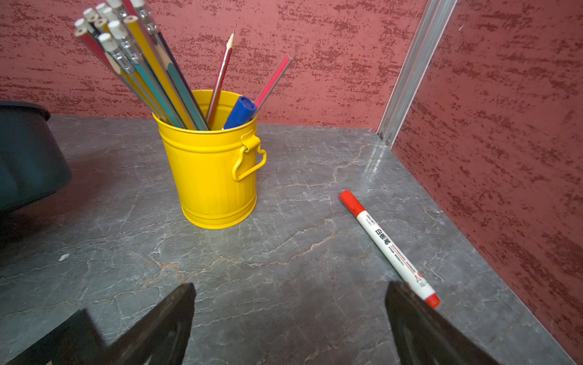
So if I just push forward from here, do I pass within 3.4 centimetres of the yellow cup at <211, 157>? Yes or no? no
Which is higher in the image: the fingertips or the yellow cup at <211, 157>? the yellow cup at <211, 157>
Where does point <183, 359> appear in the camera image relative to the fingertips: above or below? below
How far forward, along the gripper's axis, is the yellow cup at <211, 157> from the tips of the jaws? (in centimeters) 10.3 centimetres
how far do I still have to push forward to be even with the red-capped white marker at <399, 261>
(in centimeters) 9.2 centimetres
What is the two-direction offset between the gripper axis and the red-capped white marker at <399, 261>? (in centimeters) right 11.5 centimetres, then down 7.8 centimetres
